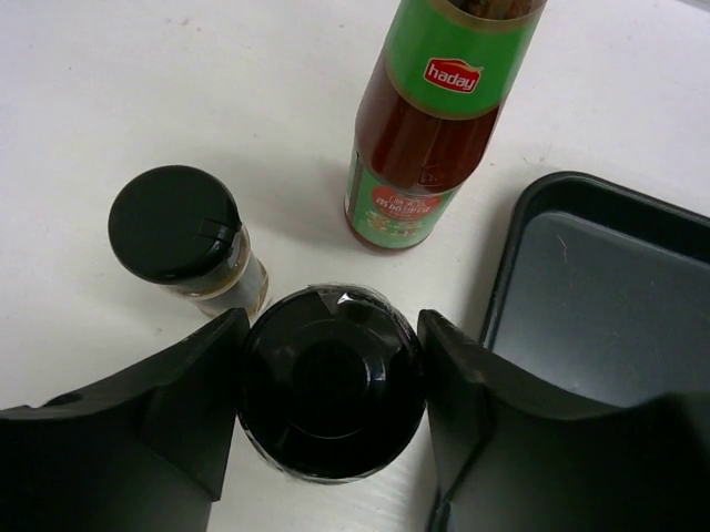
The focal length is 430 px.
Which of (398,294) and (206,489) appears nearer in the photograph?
(206,489)

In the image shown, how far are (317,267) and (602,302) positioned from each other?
169 millimetres

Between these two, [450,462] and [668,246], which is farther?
[668,246]

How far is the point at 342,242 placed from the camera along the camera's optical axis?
0.251 meters

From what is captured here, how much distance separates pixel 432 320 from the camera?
0.424 feet

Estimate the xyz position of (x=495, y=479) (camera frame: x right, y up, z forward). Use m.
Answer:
(0.025, -0.036, 0.074)

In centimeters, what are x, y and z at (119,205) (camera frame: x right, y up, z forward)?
(-7.3, 2.1, 13.8)

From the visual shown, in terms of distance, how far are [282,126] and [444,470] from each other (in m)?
0.219

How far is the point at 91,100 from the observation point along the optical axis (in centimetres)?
26.3

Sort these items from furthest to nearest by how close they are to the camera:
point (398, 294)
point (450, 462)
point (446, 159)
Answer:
point (398, 294) > point (446, 159) > point (450, 462)

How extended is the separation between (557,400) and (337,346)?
0.186ft

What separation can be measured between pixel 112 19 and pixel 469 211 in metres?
0.262

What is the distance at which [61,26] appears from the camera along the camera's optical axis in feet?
0.905

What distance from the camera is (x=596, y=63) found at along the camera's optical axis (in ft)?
0.977

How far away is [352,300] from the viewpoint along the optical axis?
123 millimetres

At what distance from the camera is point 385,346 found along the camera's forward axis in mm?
118

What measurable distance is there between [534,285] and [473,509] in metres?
0.189

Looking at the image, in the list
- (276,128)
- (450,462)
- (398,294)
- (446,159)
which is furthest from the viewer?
(276,128)

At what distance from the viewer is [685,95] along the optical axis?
0.972 feet

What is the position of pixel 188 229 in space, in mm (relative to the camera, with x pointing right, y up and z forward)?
(-50, 13, 137)

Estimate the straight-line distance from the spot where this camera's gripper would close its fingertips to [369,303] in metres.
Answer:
0.029

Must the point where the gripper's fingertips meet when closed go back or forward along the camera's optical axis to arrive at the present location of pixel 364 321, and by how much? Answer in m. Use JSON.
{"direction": "back", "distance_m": 0.030}

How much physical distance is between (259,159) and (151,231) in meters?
0.137

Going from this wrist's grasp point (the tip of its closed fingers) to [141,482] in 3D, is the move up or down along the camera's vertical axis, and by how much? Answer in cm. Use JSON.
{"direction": "down", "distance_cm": 2.0}

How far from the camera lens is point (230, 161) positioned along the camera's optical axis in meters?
0.259

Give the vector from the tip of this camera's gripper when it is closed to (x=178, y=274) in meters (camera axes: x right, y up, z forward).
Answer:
(-0.048, 0.016, -0.015)

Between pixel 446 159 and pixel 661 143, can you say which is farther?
pixel 661 143
